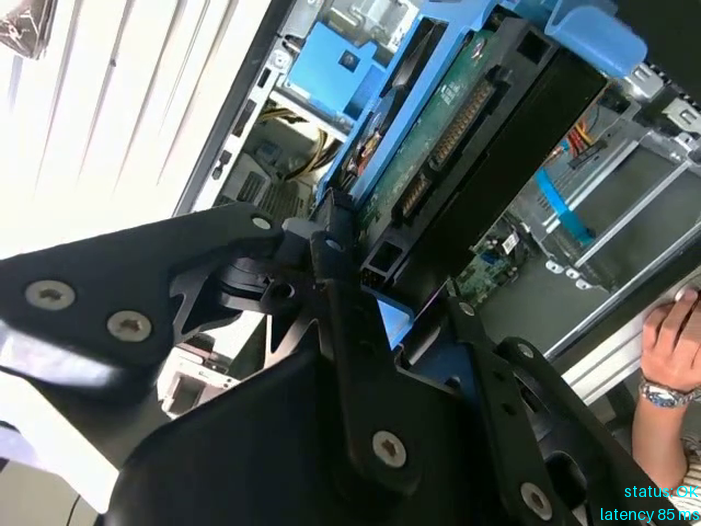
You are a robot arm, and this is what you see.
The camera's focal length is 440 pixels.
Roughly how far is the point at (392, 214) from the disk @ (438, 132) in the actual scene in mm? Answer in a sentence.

Going straight from the point at (392, 214) to the disk @ (438, 132) covers 24 mm.

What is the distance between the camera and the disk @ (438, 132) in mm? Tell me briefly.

From the lens, the disk @ (438, 132) is about 112 mm away.

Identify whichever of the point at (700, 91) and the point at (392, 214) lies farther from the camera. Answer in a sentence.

Ranking the point at (700, 91) and the point at (392, 214) by depth, the farther comes out as the point at (700, 91).

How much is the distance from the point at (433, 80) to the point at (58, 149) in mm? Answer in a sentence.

Going straight from the point at (433, 80) to the point at (58, 149) covers 484 mm.

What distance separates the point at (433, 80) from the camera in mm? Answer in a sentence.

Measured from the camera, the point at (433, 80) is 124 mm away.

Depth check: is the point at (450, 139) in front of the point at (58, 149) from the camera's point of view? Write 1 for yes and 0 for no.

1

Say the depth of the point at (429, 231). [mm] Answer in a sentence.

Seen from the camera, the point at (429, 231) lies at a depth of 116 mm.

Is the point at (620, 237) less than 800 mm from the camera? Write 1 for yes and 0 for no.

1

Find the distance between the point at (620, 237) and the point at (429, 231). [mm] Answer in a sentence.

The point at (620, 237) and the point at (429, 231) sit about 369 mm from each other.

